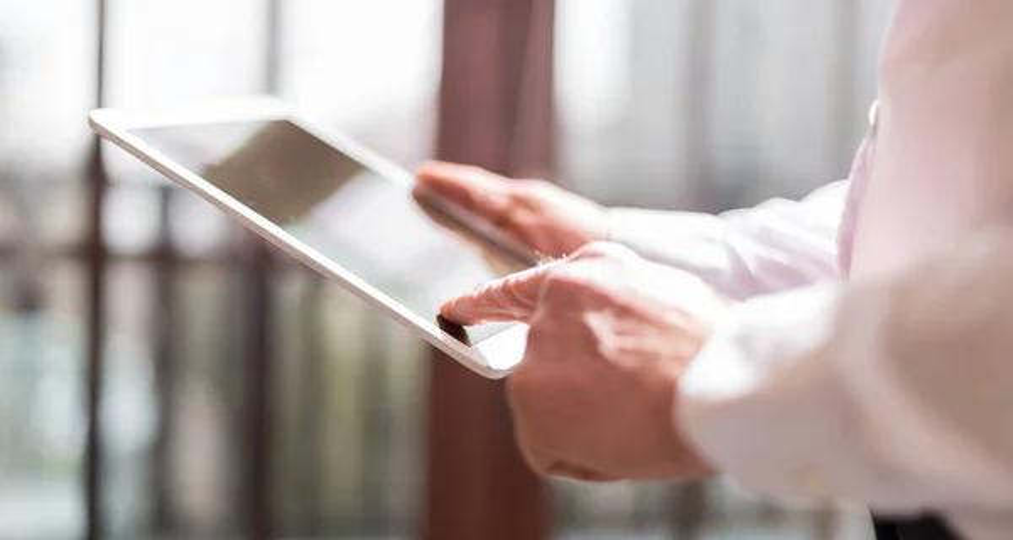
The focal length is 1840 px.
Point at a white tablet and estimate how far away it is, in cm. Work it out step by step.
Location: (330, 213)
Edges: (93, 112), (525, 331)
Apparent span = sqrt((525 - 93)^2 + (331 - 112)^2) = 484 px
Physical span ≈ 21.5 cm
Distance from the camera = focal length * physical span / apparent span = 1840 * 21.5 / 484 = 81.7 cm
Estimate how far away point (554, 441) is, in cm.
63.2
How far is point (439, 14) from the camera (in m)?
1.223
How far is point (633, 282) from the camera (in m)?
0.657
